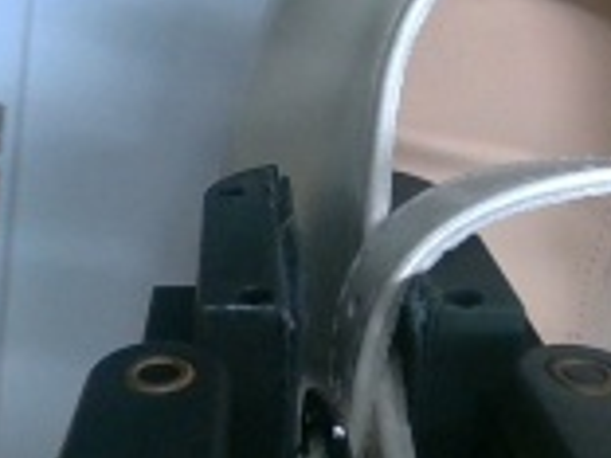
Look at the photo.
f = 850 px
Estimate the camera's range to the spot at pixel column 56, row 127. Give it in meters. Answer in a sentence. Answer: Seen from the camera, the spot at pixel column 56, row 127 lies at a depth of 0.155 m.
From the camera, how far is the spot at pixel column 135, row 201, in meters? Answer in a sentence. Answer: Relative to the camera, the spot at pixel column 135, row 201 sits at a depth of 0.160 m.
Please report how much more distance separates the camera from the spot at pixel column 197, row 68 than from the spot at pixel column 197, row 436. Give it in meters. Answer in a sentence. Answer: Along the viewing axis, the spot at pixel column 197, row 68 lies beyond the spot at pixel column 197, row 436 by 0.110 m.
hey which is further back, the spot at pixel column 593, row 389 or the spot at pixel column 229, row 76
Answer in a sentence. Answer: Checking the spot at pixel column 593, row 389 against the spot at pixel column 229, row 76, the farther from the camera turns out to be the spot at pixel column 229, row 76.
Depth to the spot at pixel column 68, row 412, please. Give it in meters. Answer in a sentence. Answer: In camera coordinates, the spot at pixel column 68, row 412 has a depth of 0.143 m.
